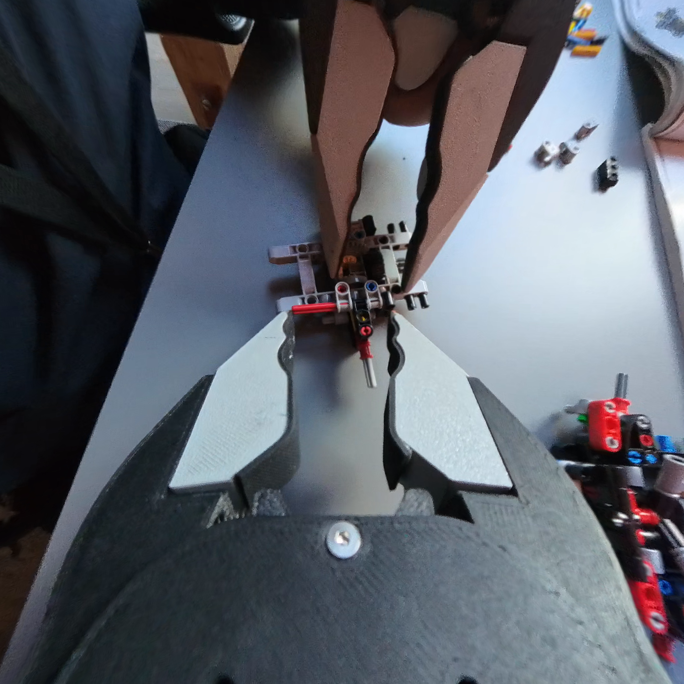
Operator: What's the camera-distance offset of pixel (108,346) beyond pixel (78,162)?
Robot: roughly 1.7 inches
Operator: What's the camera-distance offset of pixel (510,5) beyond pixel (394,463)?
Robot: roughly 1.1 inches
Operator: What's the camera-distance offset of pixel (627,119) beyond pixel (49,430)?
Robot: roughly 2.7 inches
